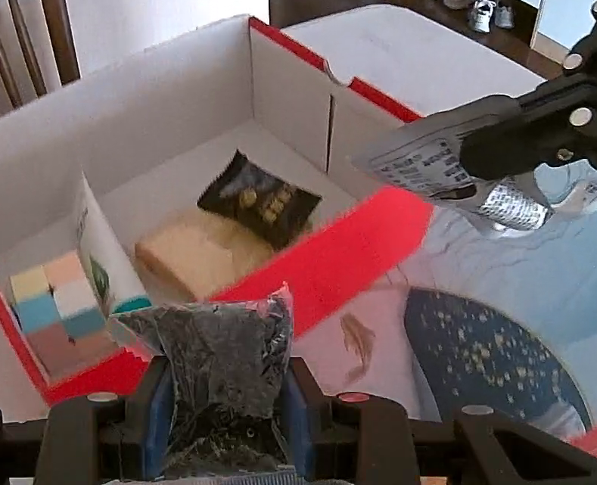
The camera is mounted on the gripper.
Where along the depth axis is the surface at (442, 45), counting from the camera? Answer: 0.616m
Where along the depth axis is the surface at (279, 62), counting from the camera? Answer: 0.425m
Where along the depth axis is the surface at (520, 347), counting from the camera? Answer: 0.361m
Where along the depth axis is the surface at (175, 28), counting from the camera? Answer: 1.243m
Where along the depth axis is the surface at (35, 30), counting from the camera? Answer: 0.908m
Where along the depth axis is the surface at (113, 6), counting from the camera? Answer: 1.094m
